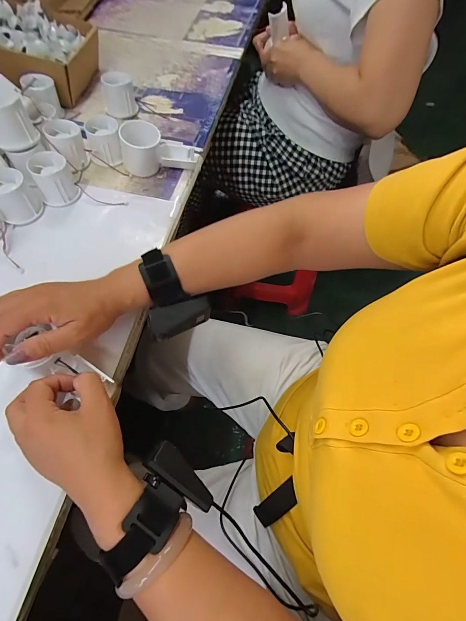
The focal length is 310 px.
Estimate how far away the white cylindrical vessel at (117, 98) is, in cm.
55.0
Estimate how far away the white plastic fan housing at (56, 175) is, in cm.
44.7
